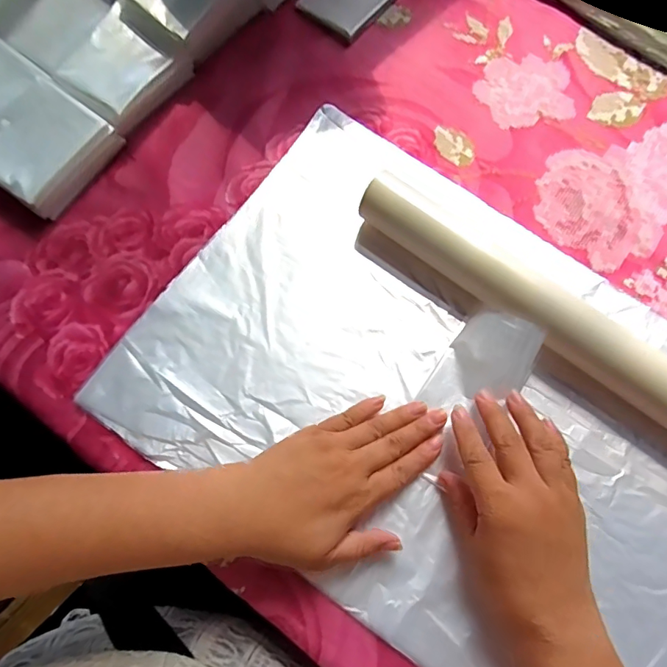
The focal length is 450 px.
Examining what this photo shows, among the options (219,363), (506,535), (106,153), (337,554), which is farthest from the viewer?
(106,153)

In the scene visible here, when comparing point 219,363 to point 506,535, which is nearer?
point 506,535

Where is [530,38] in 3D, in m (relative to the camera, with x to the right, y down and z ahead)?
(0.175, -0.253, 0.422)

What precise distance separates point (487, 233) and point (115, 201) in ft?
0.951

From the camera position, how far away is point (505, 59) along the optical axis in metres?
0.418

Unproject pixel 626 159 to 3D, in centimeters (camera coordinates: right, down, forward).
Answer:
(24.5, -14.2, 38.2)

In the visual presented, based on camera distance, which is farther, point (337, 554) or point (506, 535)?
point (337, 554)

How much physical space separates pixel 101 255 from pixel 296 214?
15.1cm

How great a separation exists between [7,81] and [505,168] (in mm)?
387

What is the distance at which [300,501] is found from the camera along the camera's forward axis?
10.44 inches

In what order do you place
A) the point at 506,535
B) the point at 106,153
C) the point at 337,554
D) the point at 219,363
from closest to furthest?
the point at 506,535, the point at 337,554, the point at 219,363, the point at 106,153

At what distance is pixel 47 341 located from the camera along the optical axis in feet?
1.162

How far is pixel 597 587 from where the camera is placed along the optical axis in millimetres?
272

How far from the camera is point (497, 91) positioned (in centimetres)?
40.7

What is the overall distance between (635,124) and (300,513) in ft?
1.360

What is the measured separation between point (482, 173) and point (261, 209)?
0.182 metres

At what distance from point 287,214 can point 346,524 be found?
24.1 cm

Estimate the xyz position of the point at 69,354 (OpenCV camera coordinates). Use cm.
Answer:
(-19.0, 1.9, 34.9)

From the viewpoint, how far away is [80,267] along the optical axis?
370 mm

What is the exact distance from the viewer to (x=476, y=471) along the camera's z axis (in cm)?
26.4

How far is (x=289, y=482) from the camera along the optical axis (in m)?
0.267

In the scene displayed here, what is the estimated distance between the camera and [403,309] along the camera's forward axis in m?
0.346
